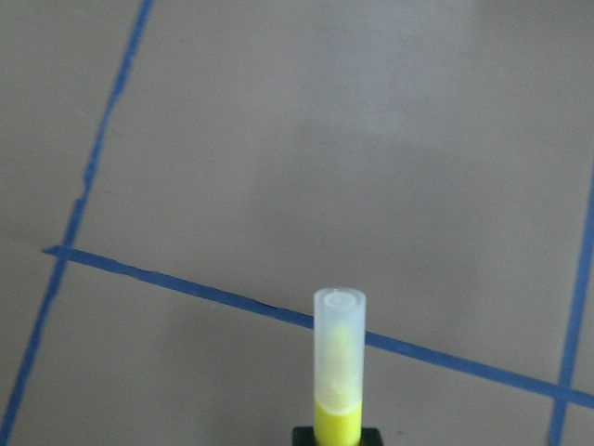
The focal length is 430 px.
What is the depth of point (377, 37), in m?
0.364
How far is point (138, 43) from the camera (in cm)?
37.3
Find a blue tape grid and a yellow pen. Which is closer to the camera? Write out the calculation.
Blue tape grid: pixel (15, 400), depth ~ 33.4 cm
Yellow pen: pixel (339, 307), depth ~ 13.5 cm
Depths: 13.5 < 33.4
Answer: yellow pen
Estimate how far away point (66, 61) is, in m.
0.373
